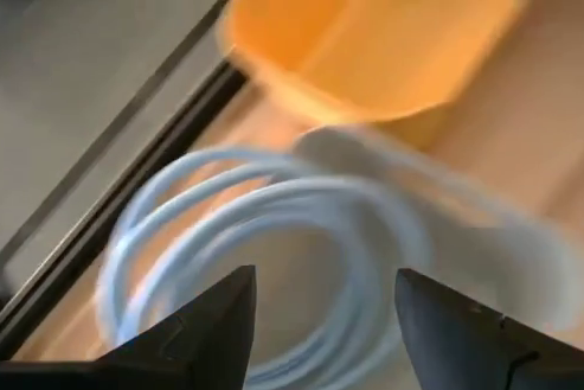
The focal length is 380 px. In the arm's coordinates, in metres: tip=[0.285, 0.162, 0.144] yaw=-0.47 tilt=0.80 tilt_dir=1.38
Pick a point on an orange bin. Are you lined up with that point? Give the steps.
Orange bin: pixel (357, 61)
Where the gripper would land, going straight down: (370, 335)
Gap right in the image ~ 0.009 m (measured in the arm's xy plane; from this camera angle, the point appears left of the landing spot)
Gap up in the image ~ 0.202 m
Image right, in the arm's axes = (cos(yaw), sin(yaw)) = (cos(-0.47), sin(-0.47)) = (0.892, -0.453)
Image up, in the arm's axes = (-sin(yaw), cos(yaw)) = (0.453, 0.892)
Move = gap right * image right + gap up * image up = 0.009 * (0.892, -0.453) + 0.202 * (0.453, 0.892) = (0.100, 0.176) m
Target = tip + move = (0.285, 0.162) + (0.100, 0.176) = (0.385, 0.338) m
Distance to move = sqrt(0.100**2 + 0.176**2) = 0.202 m
Lined up (within 0.02 m)? 0.202 >= 0.02, so no
